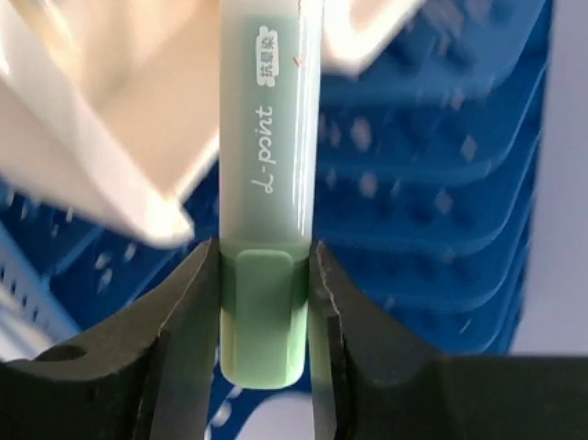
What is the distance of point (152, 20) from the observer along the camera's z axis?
0.746 ft

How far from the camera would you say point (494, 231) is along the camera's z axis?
0.276 meters

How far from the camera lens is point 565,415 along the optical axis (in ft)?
0.105

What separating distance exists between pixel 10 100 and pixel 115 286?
7.55 inches

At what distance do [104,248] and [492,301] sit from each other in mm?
251

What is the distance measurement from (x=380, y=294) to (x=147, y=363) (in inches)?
11.48

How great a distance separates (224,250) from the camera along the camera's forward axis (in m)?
0.131

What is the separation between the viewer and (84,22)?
0.221m

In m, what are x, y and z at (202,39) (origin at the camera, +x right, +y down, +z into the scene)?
(-0.038, -0.075, 0.219)

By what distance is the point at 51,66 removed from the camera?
13.4 centimetres

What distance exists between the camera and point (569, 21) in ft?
1.410

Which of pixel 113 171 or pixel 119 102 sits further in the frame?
pixel 119 102

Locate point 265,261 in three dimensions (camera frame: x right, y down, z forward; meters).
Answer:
(-0.007, 0.010, 0.129)

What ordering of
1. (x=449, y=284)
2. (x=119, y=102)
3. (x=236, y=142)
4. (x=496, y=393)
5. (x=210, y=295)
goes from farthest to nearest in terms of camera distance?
(x=449, y=284) → (x=119, y=102) → (x=236, y=142) → (x=210, y=295) → (x=496, y=393)

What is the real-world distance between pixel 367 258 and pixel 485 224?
0.089 metres

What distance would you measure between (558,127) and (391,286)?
0.739 feet

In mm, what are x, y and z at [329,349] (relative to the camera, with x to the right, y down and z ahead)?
(5, 18, 75)

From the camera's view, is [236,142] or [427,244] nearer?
[236,142]

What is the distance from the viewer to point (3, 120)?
0.152 meters

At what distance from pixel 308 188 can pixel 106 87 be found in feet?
0.412

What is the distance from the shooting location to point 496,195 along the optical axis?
29.1cm

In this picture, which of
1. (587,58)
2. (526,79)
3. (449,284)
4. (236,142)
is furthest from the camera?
(587,58)

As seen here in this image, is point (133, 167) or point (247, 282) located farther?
point (133, 167)
